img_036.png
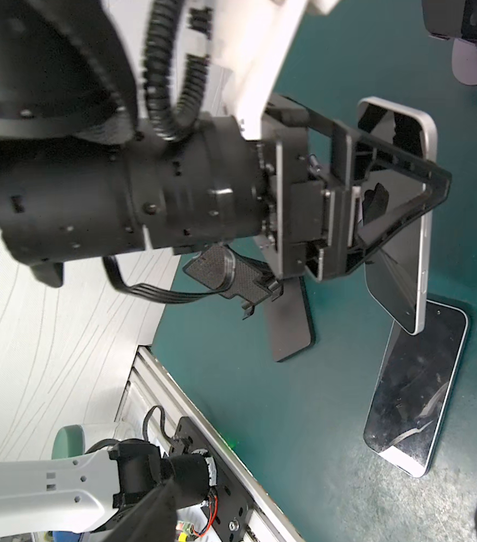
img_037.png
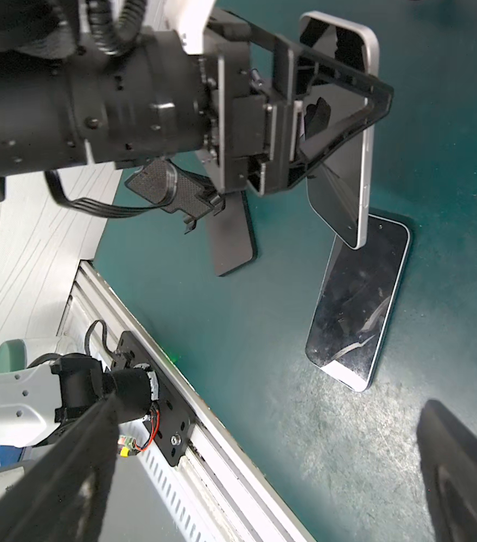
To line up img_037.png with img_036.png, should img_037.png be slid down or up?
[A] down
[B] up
A
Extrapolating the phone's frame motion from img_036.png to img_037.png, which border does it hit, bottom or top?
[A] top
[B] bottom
A
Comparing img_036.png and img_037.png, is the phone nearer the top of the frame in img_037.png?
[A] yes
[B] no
A
